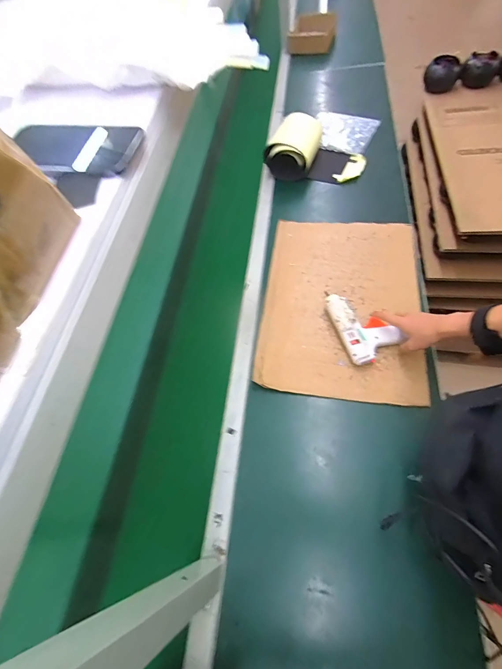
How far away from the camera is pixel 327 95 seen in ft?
4.158

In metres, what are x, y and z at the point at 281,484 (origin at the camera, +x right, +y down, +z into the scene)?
(0.066, 0.319, 0.675)

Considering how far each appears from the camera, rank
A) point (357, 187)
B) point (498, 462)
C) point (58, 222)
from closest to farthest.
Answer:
point (58, 222) < point (498, 462) < point (357, 187)

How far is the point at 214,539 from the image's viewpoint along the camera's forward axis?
576mm

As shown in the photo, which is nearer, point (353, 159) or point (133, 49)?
point (133, 49)

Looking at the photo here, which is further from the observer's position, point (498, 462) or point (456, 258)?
point (456, 258)

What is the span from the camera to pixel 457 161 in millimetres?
1072

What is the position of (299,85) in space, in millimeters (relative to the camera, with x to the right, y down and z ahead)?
(203, -1045, 1310)

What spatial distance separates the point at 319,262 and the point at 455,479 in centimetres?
57.8

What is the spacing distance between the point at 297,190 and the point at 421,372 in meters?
0.668

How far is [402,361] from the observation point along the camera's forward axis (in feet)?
2.215

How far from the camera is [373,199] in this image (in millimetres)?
915

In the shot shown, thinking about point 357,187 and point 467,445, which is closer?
point 467,445

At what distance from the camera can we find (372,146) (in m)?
1.034

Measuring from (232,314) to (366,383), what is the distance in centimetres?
71.5

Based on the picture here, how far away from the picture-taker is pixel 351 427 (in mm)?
628

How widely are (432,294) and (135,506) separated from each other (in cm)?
118.7

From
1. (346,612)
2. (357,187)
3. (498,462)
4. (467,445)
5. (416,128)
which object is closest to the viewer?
(498,462)

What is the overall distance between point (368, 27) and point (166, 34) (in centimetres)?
140.9

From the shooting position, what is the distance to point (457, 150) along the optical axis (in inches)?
42.58

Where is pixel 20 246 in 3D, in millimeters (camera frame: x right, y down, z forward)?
(-144, -55, 198)

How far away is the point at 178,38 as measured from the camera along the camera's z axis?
404 millimetres

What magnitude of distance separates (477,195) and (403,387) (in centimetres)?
81.0
